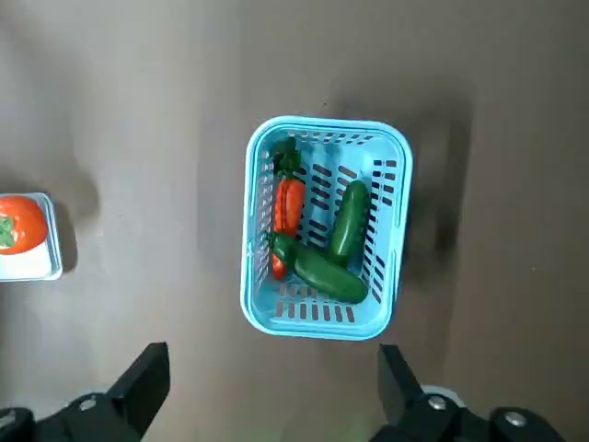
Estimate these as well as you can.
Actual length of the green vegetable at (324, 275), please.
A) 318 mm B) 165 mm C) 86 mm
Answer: B)
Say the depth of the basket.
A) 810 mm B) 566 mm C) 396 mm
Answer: B)
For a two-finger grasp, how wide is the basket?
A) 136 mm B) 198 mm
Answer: B)
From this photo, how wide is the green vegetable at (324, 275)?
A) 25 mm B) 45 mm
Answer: B)
